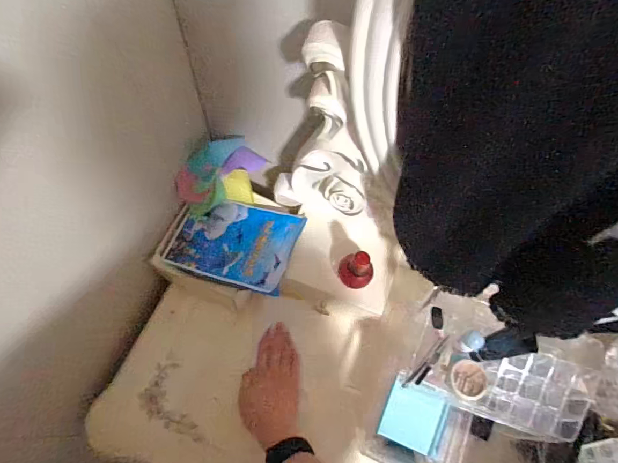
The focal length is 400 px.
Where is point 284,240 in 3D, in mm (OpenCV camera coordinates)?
(-39, 14, 617)

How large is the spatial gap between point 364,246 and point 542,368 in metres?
0.284

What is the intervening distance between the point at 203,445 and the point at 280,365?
168 millimetres

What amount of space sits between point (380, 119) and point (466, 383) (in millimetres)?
353

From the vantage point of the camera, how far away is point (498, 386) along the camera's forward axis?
51.6 centimetres

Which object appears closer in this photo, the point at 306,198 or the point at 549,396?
the point at 549,396

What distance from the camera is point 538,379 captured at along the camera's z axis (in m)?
0.501

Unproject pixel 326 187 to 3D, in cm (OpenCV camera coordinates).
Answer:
(2.5, -6.2, 56.2)

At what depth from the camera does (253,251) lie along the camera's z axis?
0.626 meters

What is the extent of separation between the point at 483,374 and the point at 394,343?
0.165 metres

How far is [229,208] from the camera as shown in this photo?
667 millimetres

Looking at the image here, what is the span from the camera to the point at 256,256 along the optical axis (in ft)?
2.035

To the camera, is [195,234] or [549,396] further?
[195,234]

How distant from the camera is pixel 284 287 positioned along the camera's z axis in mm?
639

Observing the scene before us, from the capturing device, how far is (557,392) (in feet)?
1.629

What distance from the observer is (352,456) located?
580 mm

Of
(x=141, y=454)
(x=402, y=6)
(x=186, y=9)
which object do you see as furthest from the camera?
(x=141, y=454)

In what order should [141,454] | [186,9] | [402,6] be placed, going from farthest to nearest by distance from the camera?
[141,454] → [186,9] → [402,6]

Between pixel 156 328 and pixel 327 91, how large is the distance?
0.466 metres

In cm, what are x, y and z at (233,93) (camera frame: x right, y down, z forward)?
(-11.3, -20.6, 59.3)

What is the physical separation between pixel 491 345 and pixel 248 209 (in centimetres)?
41.0

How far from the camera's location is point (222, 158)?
25.71 inches
